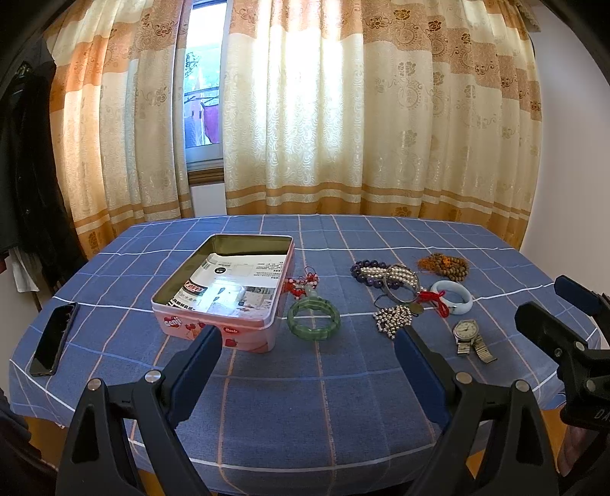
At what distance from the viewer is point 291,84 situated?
2.213ft

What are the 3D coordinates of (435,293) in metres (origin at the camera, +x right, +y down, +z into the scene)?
(0.181, 0.043, 0.293)

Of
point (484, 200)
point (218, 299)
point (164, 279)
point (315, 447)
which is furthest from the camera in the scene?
point (484, 200)

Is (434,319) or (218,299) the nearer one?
(434,319)

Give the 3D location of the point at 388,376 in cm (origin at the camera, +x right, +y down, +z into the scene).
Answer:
(8.1, 11.3, 20.5)

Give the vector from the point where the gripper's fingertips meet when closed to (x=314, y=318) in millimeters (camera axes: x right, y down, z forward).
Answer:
(9, 33, 154)

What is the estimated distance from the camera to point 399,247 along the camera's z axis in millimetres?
463

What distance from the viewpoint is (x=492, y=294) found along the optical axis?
0.314 m

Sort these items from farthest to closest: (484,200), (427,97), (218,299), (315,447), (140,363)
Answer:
(484,200) > (427,97) > (218,299) > (140,363) > (315,447)

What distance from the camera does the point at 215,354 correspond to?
0.095 metres

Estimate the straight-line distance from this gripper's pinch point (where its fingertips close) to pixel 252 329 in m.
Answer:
0.105

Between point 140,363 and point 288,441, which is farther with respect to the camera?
point 140,363

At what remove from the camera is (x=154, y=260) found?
395mm

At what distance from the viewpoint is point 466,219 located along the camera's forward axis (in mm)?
1044

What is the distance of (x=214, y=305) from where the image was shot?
0.968ft

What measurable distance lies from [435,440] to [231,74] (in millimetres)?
1043

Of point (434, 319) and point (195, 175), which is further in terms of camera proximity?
point (195, 175)

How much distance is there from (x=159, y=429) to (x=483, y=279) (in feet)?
1.626

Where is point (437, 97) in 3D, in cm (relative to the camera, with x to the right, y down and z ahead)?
(59.4, -75.6, 74.5)

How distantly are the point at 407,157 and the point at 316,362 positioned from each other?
3.053 feet

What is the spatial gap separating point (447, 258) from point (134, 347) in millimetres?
507

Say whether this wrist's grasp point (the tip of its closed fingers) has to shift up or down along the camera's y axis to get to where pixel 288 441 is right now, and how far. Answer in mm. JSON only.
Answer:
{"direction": "down", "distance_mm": 107}

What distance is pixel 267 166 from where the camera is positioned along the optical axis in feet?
2.621

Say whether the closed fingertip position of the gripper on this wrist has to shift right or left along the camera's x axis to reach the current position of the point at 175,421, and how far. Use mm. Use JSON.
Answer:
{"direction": "left", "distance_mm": 42}

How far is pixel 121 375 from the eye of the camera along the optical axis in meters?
0.173

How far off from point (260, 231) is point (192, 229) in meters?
0.174

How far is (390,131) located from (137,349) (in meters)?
1.035
